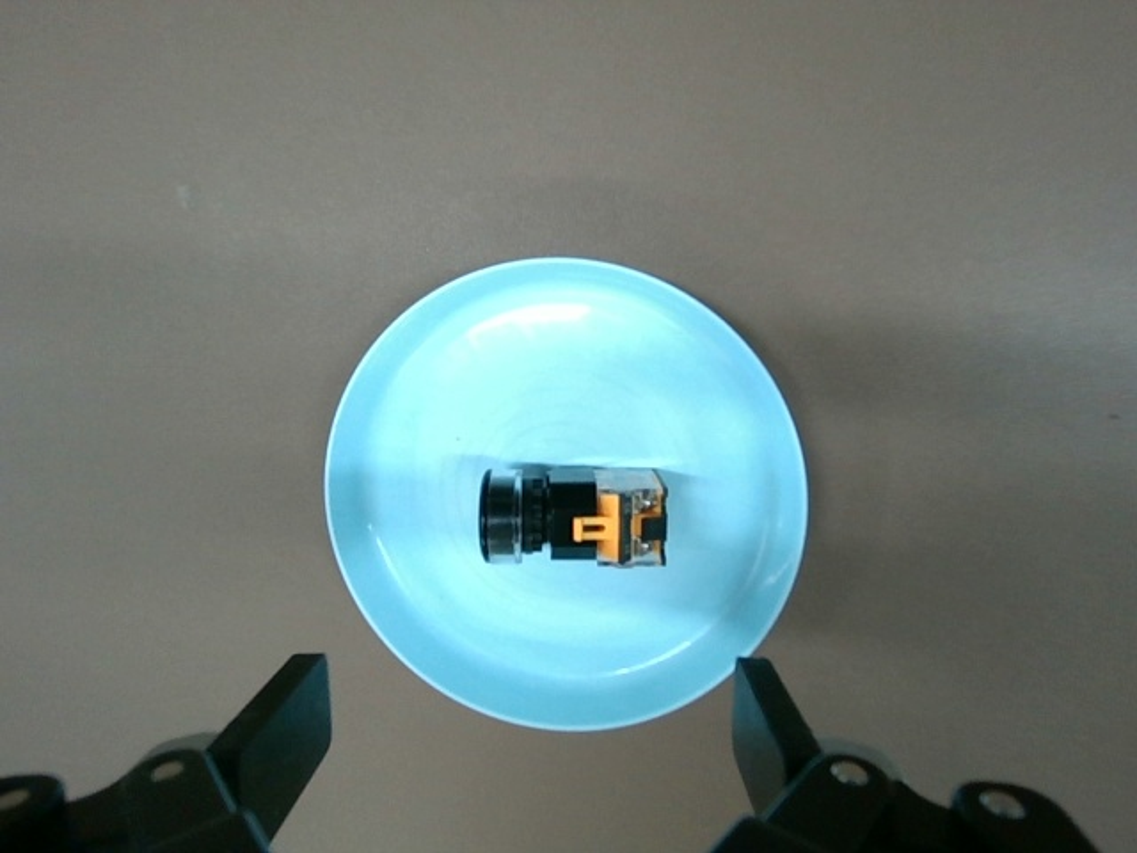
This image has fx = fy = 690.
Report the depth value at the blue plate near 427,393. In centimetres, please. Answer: 27.4 cm.
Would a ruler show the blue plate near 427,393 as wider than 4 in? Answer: Yes.
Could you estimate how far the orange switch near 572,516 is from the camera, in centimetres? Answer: 24.2 cm.
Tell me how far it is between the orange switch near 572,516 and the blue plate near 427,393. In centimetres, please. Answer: 8.0 cm.
